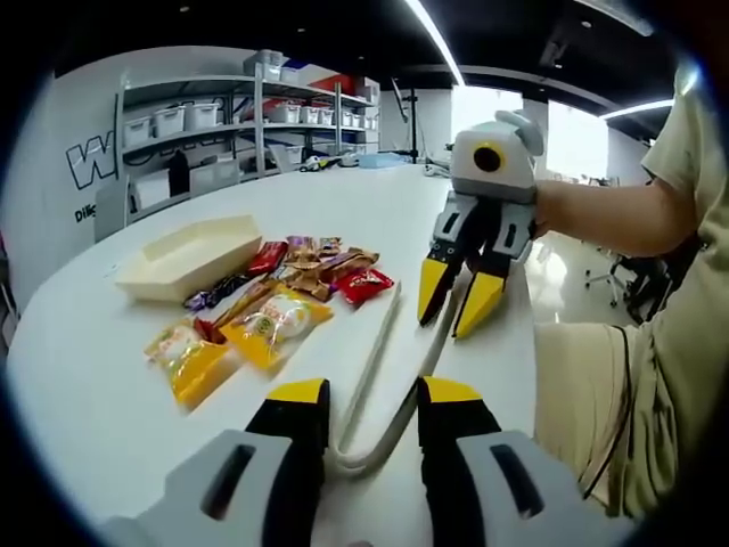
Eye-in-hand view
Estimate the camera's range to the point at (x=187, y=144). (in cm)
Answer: 168.3
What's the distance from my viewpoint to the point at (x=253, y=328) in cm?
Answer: 14.3
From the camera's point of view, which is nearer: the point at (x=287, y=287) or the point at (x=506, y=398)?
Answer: point at (x=506, y=398)
